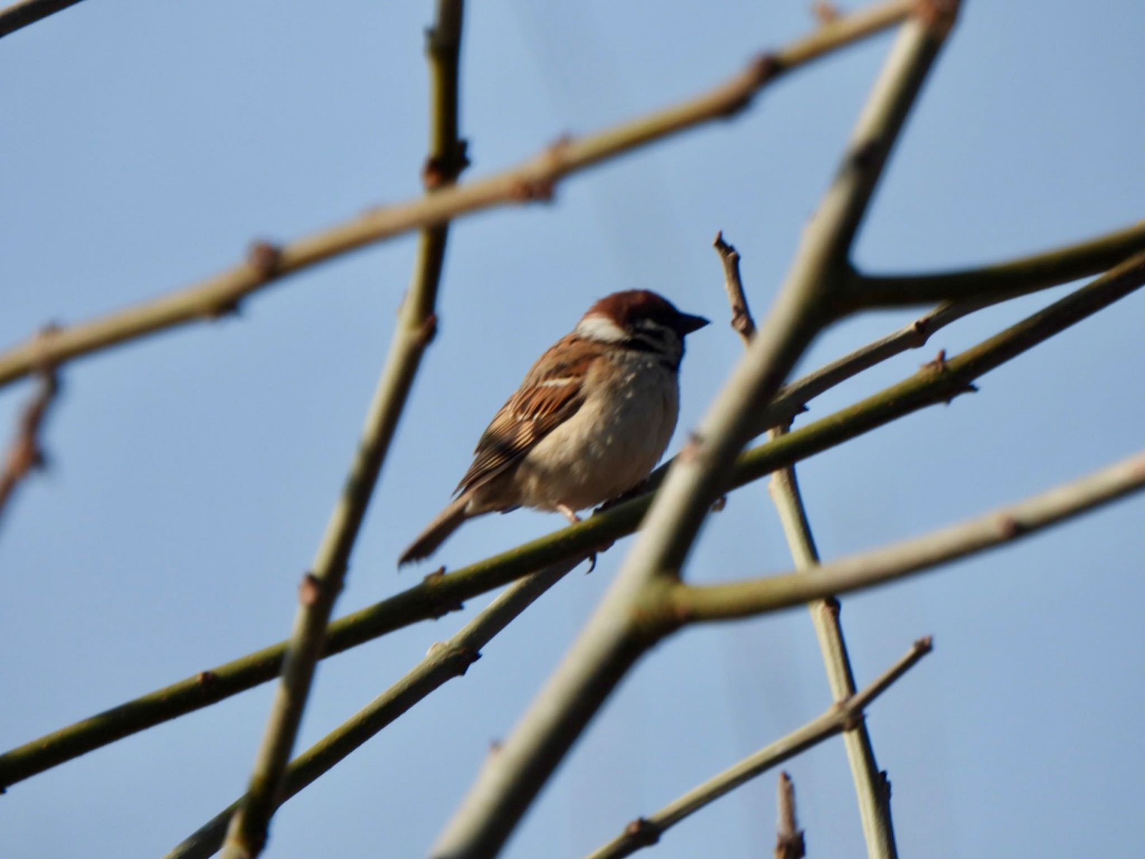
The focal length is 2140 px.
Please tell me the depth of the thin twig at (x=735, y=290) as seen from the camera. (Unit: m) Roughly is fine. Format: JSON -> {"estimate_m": 0.65}
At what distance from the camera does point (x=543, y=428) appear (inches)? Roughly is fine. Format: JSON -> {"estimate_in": 34}
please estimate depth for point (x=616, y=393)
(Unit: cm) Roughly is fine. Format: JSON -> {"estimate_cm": 85}
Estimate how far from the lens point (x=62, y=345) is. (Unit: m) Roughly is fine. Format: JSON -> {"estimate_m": 0.43}
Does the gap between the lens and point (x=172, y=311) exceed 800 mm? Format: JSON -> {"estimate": false}
